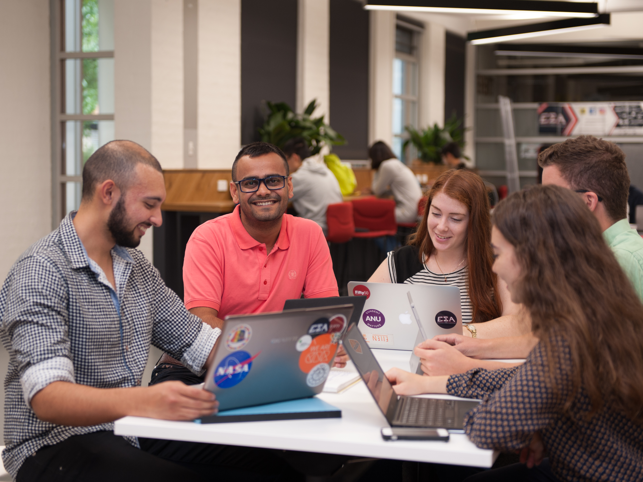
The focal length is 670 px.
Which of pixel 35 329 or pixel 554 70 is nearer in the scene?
pixel 35 329

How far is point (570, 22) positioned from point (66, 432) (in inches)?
271

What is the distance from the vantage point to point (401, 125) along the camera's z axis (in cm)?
1073

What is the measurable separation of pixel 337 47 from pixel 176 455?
7230 mm

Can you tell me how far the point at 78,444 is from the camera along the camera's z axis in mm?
1610

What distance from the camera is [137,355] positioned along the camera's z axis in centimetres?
177

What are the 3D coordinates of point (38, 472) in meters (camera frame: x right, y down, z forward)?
(-0.67, 0.55, 1.59)

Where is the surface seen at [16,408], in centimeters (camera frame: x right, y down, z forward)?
(-75, 41, 164)

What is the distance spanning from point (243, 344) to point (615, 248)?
1.16 meters

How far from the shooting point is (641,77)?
1187 centimetres

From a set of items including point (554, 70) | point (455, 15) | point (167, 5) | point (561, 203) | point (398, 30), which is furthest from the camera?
point (554, 70)

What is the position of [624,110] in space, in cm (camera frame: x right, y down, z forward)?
(537, -232, 1189)

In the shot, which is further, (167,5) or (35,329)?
(167,5)

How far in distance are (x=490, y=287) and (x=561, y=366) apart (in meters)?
1.06

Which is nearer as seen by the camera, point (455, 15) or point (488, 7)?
point (488, 7)

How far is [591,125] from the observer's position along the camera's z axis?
39.5ft

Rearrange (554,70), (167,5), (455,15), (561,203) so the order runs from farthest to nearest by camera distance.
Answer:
1. (554,70)
2. (455,15)
3. (167,5)
4. (561,203)

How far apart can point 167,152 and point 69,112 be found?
0.95 m

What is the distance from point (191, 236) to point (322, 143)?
569cm

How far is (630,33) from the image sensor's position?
38.9 ft

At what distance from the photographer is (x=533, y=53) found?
11.6 metres

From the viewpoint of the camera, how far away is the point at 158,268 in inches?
217

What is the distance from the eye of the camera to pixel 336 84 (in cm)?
847
